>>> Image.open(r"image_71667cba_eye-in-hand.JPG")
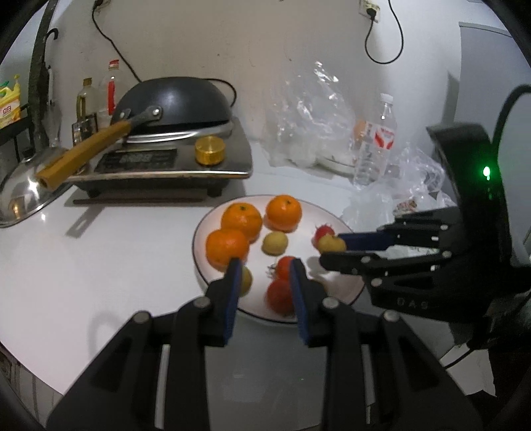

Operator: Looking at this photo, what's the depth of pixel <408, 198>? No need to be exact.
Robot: Estimated at 0.31 m.
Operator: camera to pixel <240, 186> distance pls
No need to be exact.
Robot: It's roughly 0.35 m from the lens.
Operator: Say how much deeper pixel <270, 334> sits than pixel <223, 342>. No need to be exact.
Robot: Looks like 0.08 m.
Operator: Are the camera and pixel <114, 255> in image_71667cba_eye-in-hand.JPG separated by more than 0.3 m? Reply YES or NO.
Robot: NO.
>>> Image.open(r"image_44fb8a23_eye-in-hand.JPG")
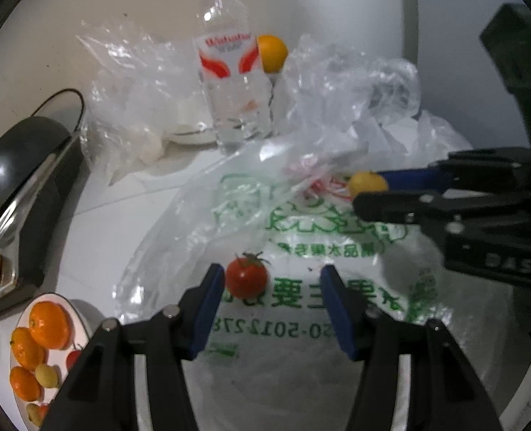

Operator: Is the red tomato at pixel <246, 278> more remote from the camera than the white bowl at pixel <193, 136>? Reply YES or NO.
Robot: NO.
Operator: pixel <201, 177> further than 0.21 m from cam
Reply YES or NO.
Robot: NO.
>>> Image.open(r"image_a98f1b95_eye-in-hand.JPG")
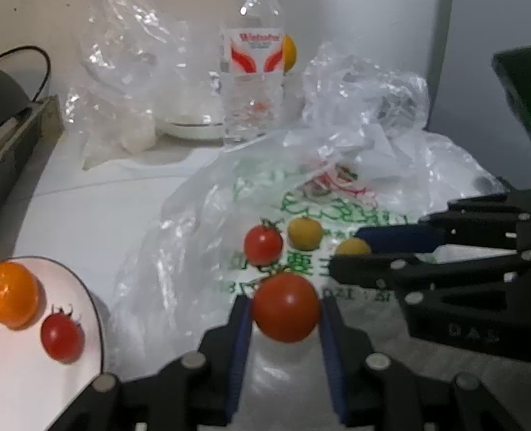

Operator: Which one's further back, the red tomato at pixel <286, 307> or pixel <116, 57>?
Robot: It's pixel <116, 57>.
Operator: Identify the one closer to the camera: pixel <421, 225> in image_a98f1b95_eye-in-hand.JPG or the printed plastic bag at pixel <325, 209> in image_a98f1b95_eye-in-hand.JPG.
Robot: Pixel <421, 225> in image_a98f1b95_eye-in-hand.JPG is the nearer one.
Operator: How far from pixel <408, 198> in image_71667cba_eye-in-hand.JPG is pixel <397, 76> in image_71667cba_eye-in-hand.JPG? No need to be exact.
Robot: Close to 0.64 m.
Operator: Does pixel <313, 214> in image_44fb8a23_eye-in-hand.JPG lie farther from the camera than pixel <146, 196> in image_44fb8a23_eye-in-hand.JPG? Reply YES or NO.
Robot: NO.
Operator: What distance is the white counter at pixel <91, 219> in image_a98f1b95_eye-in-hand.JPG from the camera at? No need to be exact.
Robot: Estimated at 0.25 m.
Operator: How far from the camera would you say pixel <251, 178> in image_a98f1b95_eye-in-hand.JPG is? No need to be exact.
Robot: I'd say 0.23 m.
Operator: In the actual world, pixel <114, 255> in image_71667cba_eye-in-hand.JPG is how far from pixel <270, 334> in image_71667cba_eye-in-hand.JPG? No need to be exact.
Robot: 0.18 m or so.
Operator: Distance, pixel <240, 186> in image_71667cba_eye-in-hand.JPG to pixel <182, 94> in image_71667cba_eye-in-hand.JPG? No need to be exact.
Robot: Approximately 0.21 m.
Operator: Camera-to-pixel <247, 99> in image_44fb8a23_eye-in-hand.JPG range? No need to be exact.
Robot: 0.19 m.
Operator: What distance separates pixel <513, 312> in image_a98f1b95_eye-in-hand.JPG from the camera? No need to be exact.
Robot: Roughly 0.07 m.
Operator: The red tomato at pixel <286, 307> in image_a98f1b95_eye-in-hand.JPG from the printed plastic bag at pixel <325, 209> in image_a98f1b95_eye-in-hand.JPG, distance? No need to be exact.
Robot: Somewhere around 0.16 m.
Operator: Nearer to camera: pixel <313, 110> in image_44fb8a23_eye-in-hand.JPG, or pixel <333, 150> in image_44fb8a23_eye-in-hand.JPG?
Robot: Pixel <333, 150> in image_44fb8a23_eye-in-hand.JPG is nearer the lens.
